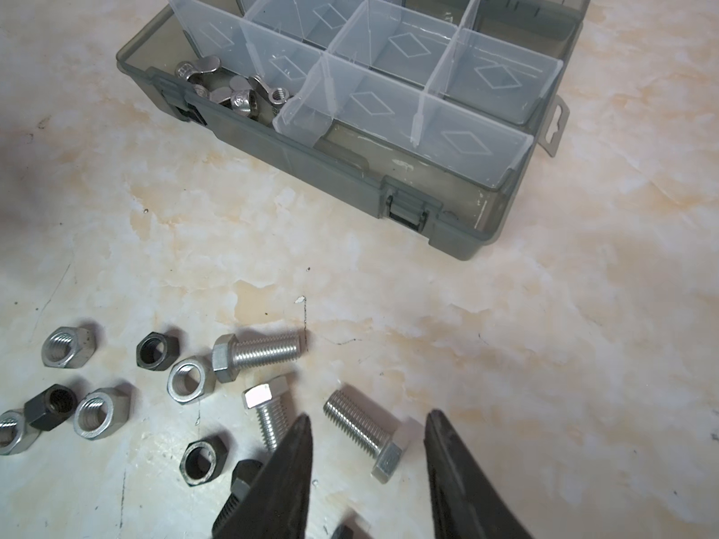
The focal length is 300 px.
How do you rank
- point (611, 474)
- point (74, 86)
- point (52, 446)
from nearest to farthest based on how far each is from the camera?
point (611, 474)
point (52, 446)
point (74, 86)

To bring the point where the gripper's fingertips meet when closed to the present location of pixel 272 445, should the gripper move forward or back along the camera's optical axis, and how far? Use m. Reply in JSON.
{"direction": "forward", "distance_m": 0.078}

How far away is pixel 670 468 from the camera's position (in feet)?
0.560

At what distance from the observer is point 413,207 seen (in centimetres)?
17.9

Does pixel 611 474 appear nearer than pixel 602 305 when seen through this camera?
Yes

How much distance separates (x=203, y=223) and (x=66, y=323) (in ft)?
0.358

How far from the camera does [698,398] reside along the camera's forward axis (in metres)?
0.180

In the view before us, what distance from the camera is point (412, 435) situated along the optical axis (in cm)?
18.5

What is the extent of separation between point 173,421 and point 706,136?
0.440 meters

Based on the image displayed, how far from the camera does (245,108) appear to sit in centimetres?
24.6

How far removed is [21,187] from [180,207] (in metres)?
0.141

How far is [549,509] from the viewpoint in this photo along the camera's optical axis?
0.556 feet

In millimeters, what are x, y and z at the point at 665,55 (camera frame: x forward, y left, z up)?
(258, -278, 182)

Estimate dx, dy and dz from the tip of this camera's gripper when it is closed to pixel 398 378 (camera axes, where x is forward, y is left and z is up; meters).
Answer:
(0.098, -0.023, -0.018)

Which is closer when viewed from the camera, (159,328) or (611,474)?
(611,474)

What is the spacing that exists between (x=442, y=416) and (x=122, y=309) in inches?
9.09

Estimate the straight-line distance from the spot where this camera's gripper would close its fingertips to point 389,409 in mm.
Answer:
100

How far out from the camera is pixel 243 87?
0.254 metres

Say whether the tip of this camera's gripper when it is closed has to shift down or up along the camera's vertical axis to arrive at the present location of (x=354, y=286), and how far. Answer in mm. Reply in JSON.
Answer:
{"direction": "up", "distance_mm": 36}

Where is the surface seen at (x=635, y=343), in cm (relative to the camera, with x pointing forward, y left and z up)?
(19.1, -17.7, -4.4)

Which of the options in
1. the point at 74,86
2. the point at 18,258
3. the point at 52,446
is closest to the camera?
the point at 52,446

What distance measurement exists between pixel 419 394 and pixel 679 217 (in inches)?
8.92

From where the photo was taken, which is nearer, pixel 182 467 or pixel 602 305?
pixel 182 467

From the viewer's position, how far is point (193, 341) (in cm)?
21.0

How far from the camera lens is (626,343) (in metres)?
0.191

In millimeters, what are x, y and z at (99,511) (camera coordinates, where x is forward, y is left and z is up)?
(184, 149, -130)
